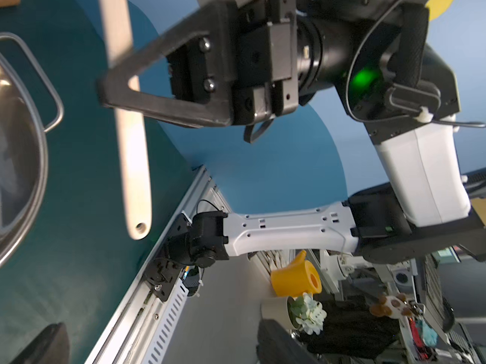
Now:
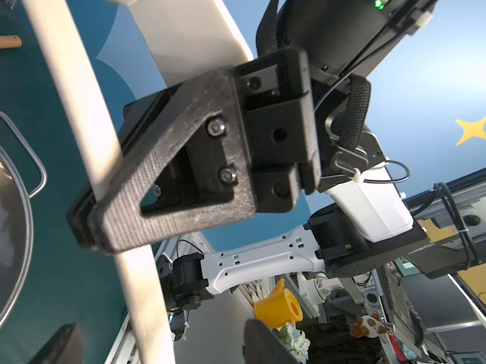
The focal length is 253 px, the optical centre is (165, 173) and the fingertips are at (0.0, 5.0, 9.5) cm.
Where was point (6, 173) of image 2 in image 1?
[18, 96]
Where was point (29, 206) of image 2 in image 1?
[44, 139]
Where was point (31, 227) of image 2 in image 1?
[45, 160]
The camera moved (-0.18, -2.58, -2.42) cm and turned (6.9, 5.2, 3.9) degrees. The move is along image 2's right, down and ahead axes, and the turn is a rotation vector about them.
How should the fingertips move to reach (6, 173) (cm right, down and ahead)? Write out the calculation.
Match in image 1: (18, 96)
Lens distortion: small, but non-square pixels can throw off triangulation
Depth by eye ≈ 25.9 cm
Right of the camera = (x − centre x) × depth ÷ focal length = (6 − 165) × 25.9 ÷ 253 = -16.3 cm
Down from the camera = (y − centre y) × depth ÷ focal length = (173 − 173) × 25.9 ÷ 253 = 0.0 cm
From the fingertips = (right, down, depth) − fingertips = (-16.3, 0.0, 25.9) − (0.0, 5.0, 9.5) = (-16.3, -5.0, 16.4) cm
Would the fingertips close on that exact spot? no
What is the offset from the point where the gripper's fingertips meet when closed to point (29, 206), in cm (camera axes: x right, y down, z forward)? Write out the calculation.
Match in image 1: (44, 139)
Lens distortion: small, but non-square pixels can throw off triangulation
Depth by eye ≈ 25.0 cm
Right of the camera ≈ -13.4 cm
Down from the camera ≈ 3.0 cm
From the fingertips = (right, down, depth) − fingertips = (-13.4, 3.0, 25.0) − (0.0, 5.0, 9.5) = (-13.4, -2.0, 15.5) cm
Would the fingertips close on that exact spot? no
